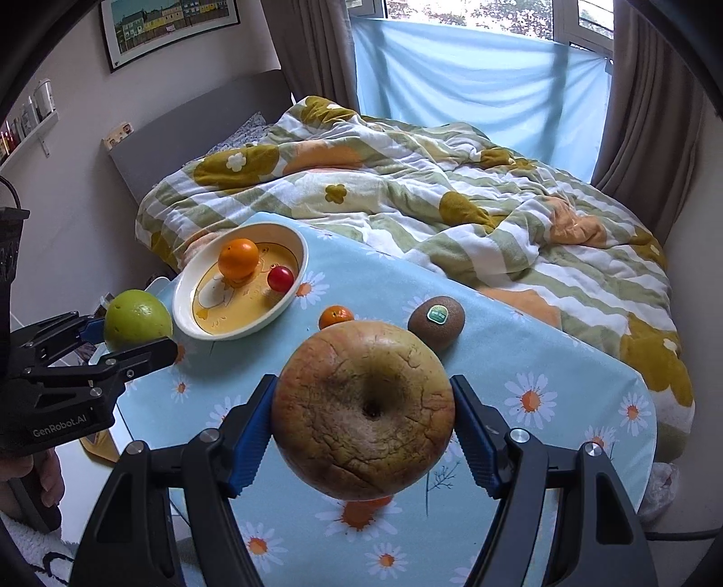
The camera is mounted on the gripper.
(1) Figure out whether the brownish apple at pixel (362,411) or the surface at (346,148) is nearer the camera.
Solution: The brownish apple at pixel (362,411)
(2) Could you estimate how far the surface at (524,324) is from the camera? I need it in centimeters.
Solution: Around 27.8 cm
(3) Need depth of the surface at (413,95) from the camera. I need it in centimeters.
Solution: Around 114.6 cm
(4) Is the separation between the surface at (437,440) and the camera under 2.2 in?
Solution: No
